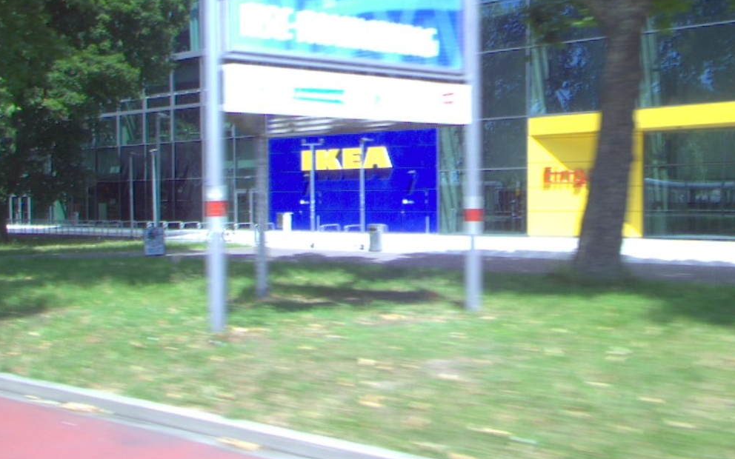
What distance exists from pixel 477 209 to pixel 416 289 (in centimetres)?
265

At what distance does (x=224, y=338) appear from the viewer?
23.6 ft

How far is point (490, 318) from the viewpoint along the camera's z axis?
8.53m

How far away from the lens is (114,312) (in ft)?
29.3

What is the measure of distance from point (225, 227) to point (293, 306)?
248cm

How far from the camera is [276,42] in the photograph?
24.8 ft

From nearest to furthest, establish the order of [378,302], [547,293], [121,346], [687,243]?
[121,346]
[378,302]
[547,293]
[687,243]

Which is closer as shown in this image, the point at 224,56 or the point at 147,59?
the point at 224,56

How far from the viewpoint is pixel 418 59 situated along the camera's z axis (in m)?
8.41

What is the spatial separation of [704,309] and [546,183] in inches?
916

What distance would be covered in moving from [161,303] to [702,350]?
21.8 feet

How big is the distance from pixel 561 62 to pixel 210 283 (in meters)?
43.6

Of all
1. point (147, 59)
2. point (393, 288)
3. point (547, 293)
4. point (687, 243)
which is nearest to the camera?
point (547, 293)

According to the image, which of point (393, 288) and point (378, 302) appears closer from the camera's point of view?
point (378, 302)

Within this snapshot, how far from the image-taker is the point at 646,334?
288 inches

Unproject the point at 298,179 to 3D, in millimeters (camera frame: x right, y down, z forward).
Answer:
(-3693, -2627, 39837)

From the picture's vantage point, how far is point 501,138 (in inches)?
2107

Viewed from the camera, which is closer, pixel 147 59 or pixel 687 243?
pixel 687 243

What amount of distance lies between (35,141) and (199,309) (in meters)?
29.3

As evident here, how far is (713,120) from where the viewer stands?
26.7 metres

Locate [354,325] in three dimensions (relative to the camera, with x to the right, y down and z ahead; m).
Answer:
(-0.13, 1.00, 7.90)

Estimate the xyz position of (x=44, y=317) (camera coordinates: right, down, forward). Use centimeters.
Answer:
(-368, 96, 851)

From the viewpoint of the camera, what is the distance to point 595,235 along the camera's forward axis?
38.3 ft
